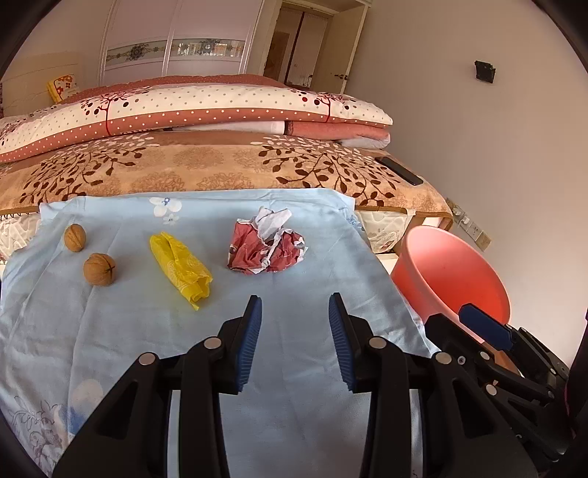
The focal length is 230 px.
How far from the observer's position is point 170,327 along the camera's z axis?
6.48 inches

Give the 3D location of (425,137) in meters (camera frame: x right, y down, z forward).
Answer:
(0.957, -0.769, 1.323)

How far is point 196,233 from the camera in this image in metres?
0.260

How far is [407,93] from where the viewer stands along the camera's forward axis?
1386 millimetres

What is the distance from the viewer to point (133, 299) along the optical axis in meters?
0.170

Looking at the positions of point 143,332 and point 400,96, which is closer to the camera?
point 143,332

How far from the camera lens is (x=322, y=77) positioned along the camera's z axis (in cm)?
247.1

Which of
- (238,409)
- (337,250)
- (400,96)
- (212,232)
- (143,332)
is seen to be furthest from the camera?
(400,96)

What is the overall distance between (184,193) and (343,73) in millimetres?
2662

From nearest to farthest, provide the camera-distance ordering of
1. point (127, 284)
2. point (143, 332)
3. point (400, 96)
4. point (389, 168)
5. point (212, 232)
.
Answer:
point (143, 332), point (127, 284), point (212, 232), point (389, 168), point (400, 96)

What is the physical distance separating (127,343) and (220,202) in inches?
8.51

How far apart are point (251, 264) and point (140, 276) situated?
12.1 cm

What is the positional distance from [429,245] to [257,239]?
11.86 inches

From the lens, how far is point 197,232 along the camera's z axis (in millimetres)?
261

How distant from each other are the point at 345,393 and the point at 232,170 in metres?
0.380

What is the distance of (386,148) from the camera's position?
5.639ft

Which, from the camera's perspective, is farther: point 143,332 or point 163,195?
point 163,195

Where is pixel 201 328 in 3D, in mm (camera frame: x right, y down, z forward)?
(-81, 74, 173)

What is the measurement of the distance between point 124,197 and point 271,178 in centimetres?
25.8

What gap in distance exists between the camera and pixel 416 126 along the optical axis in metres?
1.378

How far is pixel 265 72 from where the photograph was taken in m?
2.653

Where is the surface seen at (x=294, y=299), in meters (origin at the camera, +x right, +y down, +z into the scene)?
(0.000, 0.057, 0.222)
